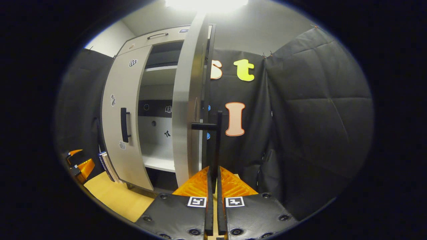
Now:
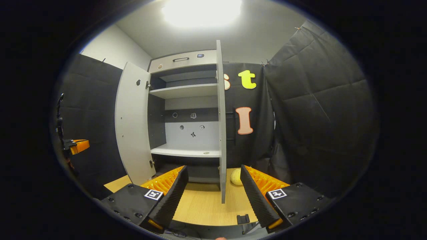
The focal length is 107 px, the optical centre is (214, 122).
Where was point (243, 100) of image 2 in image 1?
[236, 94]
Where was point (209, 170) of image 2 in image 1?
hidden
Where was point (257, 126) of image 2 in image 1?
[250, 128]
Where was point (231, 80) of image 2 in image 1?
[223, 68]
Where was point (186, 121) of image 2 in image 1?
[159, 116]
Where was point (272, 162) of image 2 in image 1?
[263, 170]
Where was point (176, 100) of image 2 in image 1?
[151, 89]
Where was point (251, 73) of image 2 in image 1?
[249, 63]
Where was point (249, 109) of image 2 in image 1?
[242, 106]
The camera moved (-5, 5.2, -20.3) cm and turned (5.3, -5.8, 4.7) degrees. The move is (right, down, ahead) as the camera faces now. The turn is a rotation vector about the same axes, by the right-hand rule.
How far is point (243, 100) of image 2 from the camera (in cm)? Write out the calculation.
In image 1: (236, 94)
Lens distortion: too large to triangulate
Estimated depth ~ 105.1 cm
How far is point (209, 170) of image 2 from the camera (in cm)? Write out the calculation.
In image 1: hidden, so can't triangulate
Estimated depth ~ 73.7 cm
